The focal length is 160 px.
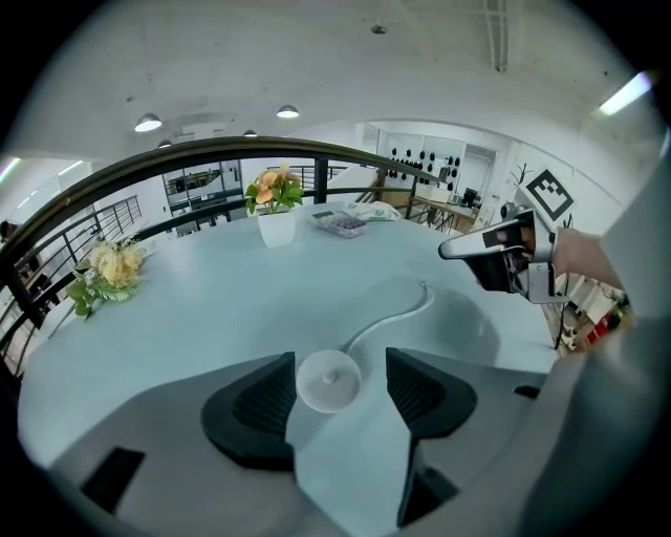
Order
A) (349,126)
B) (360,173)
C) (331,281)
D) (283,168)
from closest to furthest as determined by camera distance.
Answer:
(331,281) → (283,168) → (360,173) → (349,126)

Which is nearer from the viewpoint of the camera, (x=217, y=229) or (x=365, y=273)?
(x=365, y=273)

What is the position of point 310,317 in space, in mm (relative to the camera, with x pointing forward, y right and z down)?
(173, -31, 51)

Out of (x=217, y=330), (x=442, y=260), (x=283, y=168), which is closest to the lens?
(x=217, y=330)

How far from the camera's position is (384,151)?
4.076 metres

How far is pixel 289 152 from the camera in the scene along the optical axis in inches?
20.70

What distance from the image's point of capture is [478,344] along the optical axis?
5.74 inches

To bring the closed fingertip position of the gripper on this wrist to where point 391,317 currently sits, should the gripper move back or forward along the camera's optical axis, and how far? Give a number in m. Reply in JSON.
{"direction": "forward", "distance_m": 0.069}

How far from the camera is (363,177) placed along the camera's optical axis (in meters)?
2.921

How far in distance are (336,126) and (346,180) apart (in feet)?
7.602

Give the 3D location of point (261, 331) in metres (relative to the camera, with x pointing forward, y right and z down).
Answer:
(0.150, -0.080, 0.062)

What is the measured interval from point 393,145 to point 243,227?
549.7 centimetres

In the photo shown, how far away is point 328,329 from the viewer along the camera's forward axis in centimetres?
16.1

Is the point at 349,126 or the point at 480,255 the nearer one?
the point at 480,255

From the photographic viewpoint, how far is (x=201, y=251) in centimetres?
27.1

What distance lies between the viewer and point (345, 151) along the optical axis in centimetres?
69.6

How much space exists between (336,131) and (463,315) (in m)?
5.038

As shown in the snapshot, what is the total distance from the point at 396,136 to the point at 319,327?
5.733 meters

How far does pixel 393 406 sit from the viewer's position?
0.332 ft

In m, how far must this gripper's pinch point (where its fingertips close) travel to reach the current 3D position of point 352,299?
0.094

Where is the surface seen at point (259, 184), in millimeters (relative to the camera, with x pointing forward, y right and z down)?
(234, -134, -151)

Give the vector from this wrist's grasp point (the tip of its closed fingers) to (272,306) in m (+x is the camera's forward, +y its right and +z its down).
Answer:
(0.069, -0.087, -0.012)

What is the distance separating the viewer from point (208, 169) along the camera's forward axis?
157.87 inches

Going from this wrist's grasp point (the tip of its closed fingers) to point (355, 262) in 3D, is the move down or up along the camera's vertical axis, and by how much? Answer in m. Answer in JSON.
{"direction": "up", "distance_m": 0.070}

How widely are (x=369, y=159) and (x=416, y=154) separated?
4465mm

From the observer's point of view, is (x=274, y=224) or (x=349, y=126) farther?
(x=349, y=126)

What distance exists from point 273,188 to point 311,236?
0.137m
